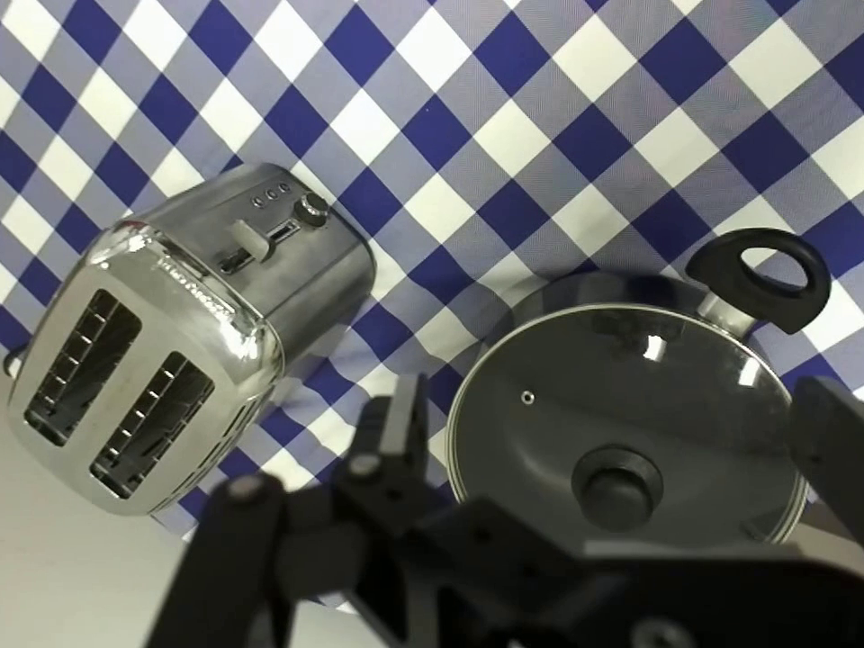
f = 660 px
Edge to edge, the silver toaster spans 14 centimetres.
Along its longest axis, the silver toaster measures 28 centimetres.
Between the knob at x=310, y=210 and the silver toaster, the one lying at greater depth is the knob.
